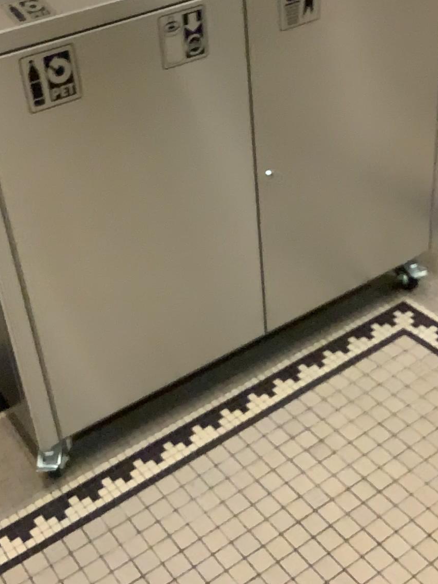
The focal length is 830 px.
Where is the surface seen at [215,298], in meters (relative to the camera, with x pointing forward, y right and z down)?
(1.85, -0.01, 0.01)

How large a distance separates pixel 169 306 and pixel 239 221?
0.24 meters

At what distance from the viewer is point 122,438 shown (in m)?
1.94

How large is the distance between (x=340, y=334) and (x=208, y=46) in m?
0.93

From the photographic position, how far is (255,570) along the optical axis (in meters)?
1.65

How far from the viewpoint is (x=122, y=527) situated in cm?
175

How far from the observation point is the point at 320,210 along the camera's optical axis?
197cm

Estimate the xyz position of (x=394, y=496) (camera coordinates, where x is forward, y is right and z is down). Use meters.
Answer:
(1.76, 0.36, 0.42)

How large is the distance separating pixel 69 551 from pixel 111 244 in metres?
0.62

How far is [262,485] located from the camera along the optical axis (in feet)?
5.95

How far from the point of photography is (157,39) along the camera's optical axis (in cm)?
146

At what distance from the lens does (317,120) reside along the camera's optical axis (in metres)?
1.82

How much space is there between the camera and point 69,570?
5.51ft

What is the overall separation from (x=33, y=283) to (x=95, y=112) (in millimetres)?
345

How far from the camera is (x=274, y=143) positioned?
1.75 meters

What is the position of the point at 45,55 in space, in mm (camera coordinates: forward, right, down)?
(1355, -290, -396)
